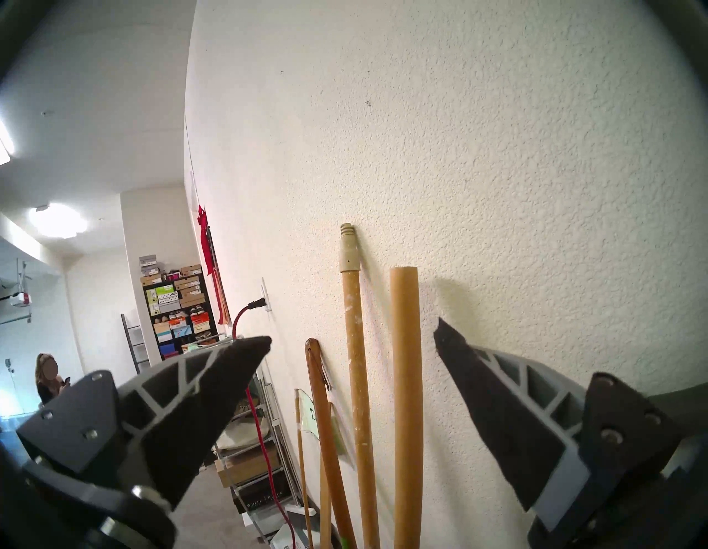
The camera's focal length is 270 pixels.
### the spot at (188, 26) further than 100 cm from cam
Yes

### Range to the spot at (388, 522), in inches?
20.1 in or so.

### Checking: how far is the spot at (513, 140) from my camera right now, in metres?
Roughly 0.196 m.

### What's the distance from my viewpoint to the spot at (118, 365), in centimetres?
426.2 cm or so.

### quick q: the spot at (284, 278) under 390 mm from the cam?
No

